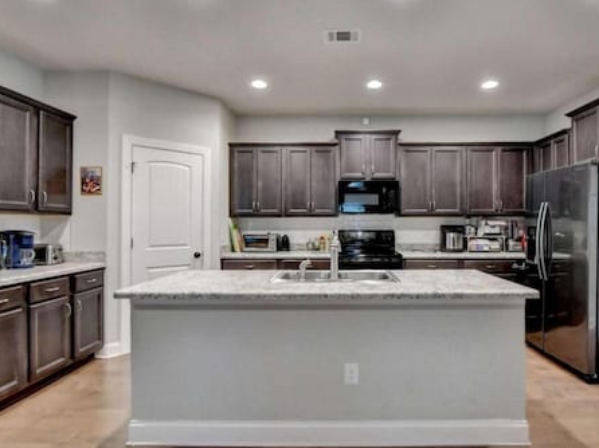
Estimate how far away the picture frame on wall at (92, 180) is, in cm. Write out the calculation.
Endpoints: (91, 166), (91, 195)
Physical size ≈ 27.9 cm
Apparent size = 195 − 166 = 29 px
Focal length ≈ 410 px
Depth = focal length × physical size ÷ apparent size = 410 × 27.9 ÷ 29 = 394.4 cm
